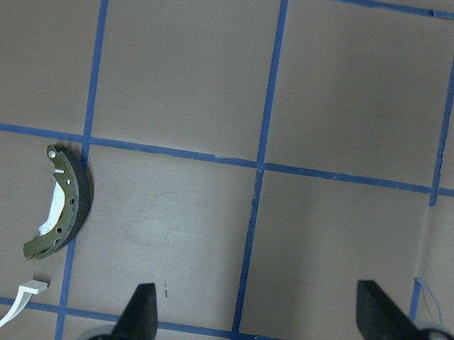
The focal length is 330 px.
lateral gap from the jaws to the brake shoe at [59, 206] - 24 cm left
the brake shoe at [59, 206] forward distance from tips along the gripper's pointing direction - 28 cm
